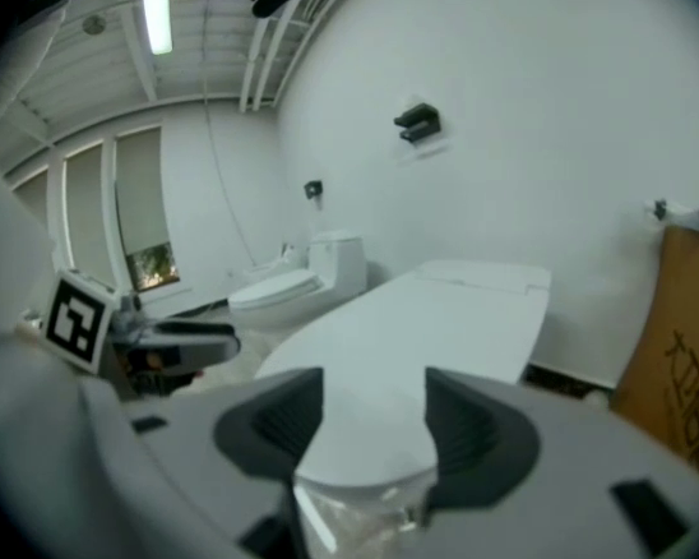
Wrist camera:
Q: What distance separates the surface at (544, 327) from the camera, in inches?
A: 18.7
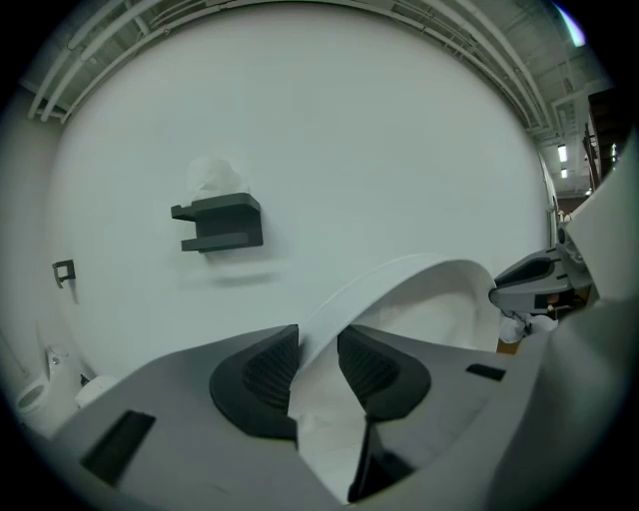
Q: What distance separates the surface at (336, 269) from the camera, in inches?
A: 14.3
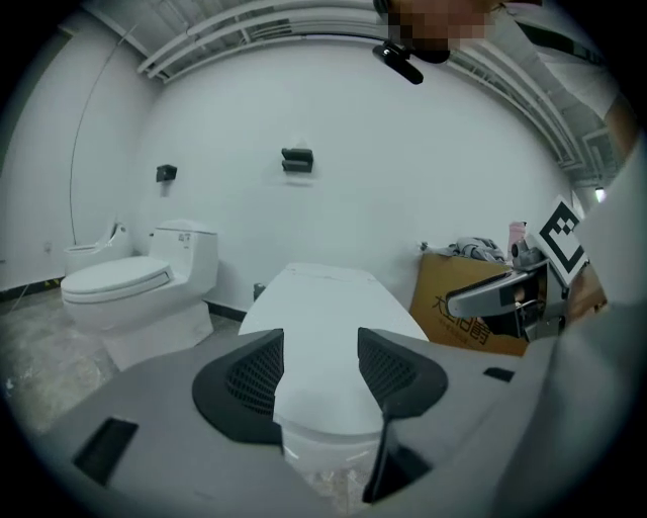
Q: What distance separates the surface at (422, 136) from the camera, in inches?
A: 29.4
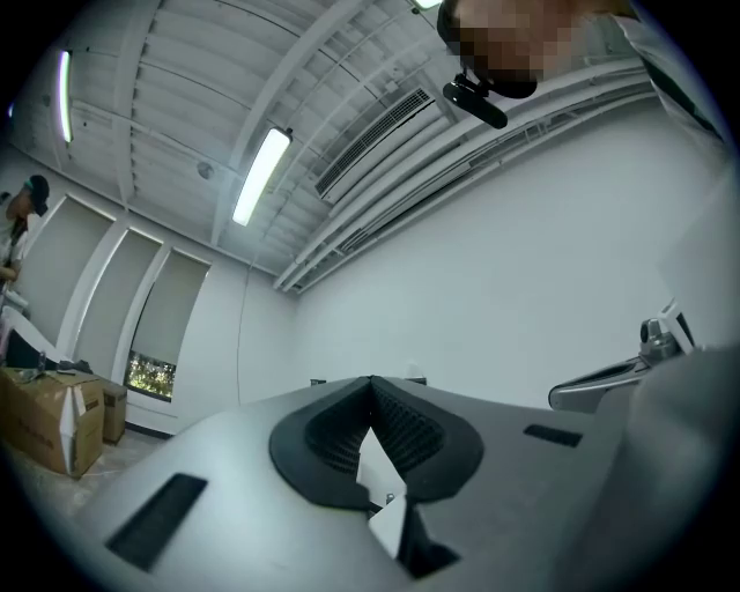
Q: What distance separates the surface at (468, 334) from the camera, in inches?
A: 37.3
